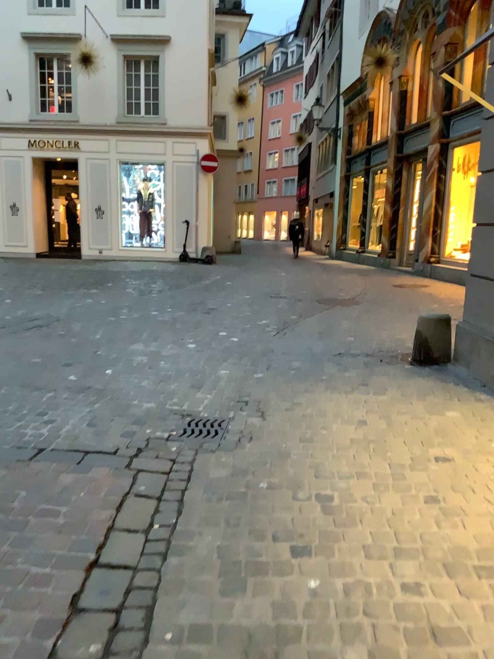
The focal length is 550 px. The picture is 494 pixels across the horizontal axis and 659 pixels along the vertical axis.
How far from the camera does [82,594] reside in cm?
183

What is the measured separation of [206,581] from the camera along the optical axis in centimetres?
191

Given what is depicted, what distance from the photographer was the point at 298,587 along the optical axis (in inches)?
73.9

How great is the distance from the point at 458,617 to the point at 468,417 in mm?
1806

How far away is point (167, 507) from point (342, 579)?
0.84 metres

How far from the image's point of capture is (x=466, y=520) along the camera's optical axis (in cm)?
226

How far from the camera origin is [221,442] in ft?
10.1

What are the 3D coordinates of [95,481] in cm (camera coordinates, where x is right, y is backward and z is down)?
(-71, -259, 75)

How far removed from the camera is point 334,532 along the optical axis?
2193 millimetres

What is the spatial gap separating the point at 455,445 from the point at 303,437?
0.81 meters

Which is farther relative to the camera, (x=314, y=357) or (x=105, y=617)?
(x=314, y=357)

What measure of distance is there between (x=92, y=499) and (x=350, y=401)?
1888 millimetres

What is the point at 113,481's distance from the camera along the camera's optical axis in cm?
261

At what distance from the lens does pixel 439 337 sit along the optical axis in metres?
4.63

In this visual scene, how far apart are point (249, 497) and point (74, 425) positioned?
130 cm

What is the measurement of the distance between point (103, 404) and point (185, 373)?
0.88 meters

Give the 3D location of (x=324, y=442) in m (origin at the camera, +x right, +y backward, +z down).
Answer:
(0.43, -3.04, 0.67)

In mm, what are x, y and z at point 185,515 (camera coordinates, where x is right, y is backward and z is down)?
(-259, -2340, 821)

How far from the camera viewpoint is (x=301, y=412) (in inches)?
139
